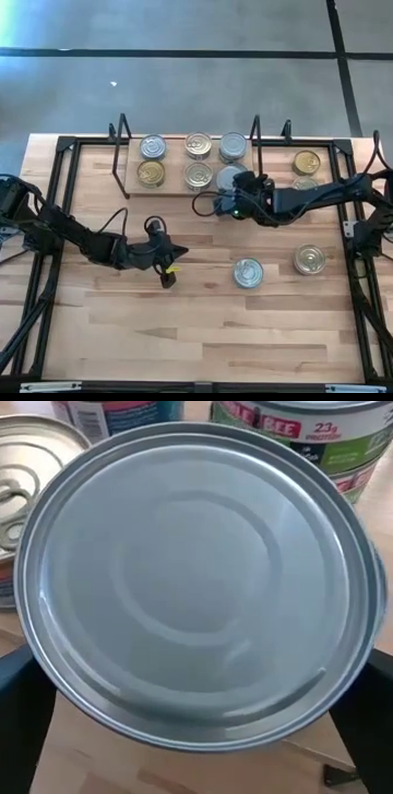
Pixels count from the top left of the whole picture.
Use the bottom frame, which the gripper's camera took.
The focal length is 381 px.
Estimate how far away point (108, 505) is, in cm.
9.0
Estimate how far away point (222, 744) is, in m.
0.074
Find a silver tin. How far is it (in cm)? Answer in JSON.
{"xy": [203, 584], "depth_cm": 8.4}
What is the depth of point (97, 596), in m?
0.085
